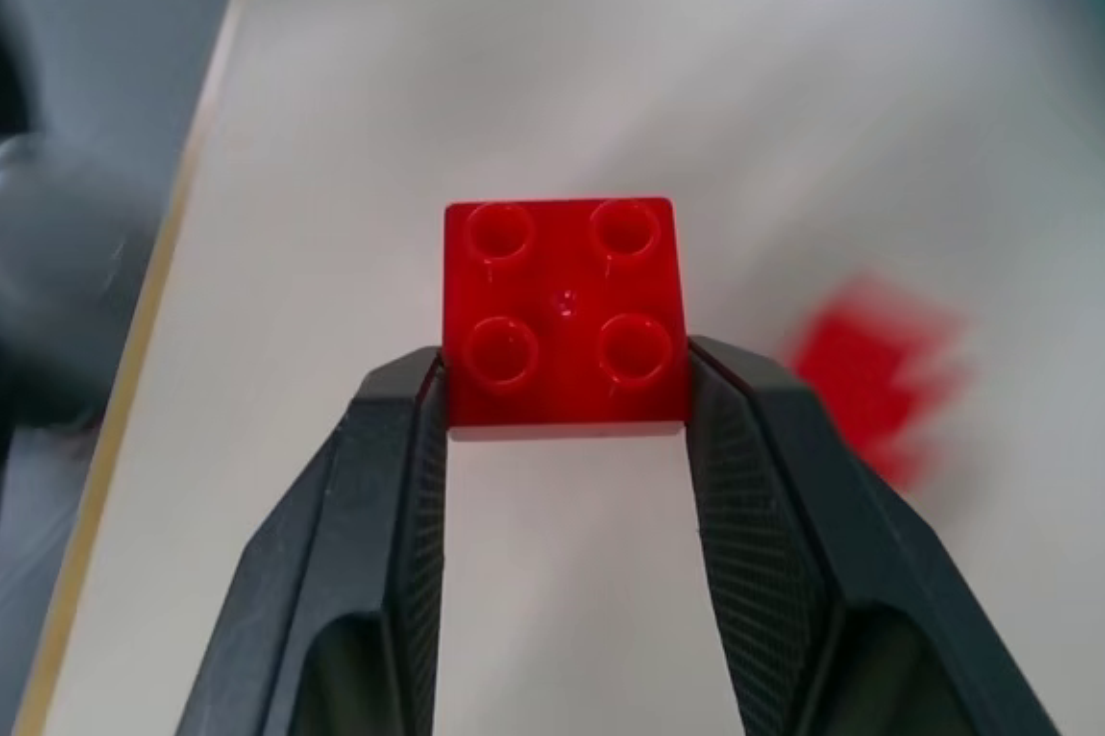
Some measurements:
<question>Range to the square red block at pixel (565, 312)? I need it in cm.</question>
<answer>approximately 9.5 cm</answer>
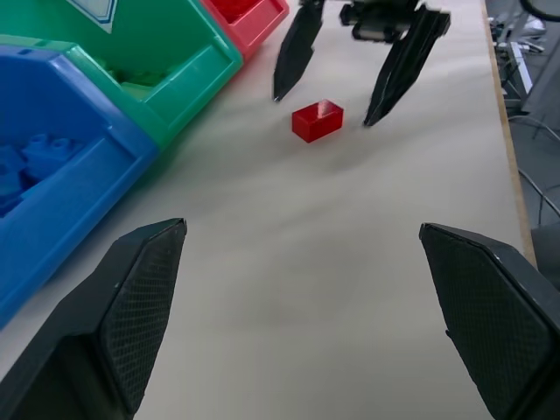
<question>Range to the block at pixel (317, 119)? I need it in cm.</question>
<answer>approximately 23.1 cm</answer>
